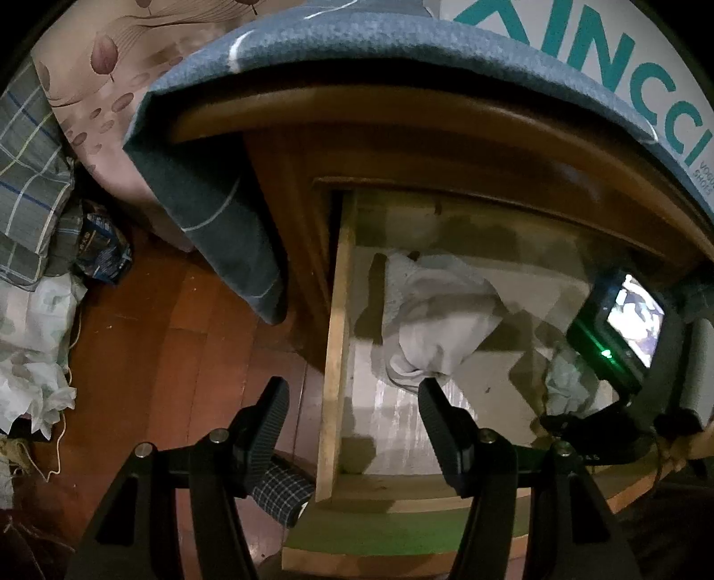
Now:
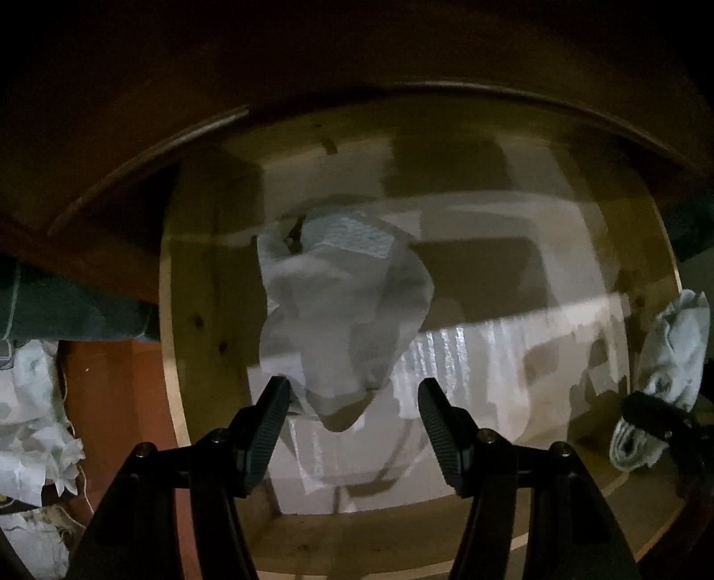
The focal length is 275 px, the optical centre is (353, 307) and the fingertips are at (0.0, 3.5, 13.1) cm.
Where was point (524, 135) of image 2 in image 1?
[561, 231]
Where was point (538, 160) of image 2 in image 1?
[568, 250]
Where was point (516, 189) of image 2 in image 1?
[552, 269]
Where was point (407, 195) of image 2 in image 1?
[484, 256]
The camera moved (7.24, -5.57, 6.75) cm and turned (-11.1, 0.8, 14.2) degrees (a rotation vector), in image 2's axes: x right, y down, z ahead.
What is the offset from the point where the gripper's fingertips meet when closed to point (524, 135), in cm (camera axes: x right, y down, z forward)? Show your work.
In image 1: (561, 231)
Lens distortion: too large to triangulate
Depth ~ 17.7 cm
Right of the camera ~ 15.6 cm
Down from the camera ~ -15.7 cm
From the fingertips = (right, down, depth) - fingertips = (15.6, -15.7, 17.7) - (0.0, 3.5, 13.1) = (15.6, -19.2, 4.6) cm
Between the fingers? no
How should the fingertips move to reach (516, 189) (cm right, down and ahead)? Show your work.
In image 1: (552, 269)
Lens distortion: too large to triangulate
Depth ~ 17.4 cm
Right of the camera ~ 12.9 cm
Down from the camera ~ -9.3 cm
From the fingertips = (right, down, depth) - fingertips = (12.9, -9.3, 17.4) - (0.0, 3.5, 13.1) = (12.9, -12.8, 4.3) cm
Between the fingers? no
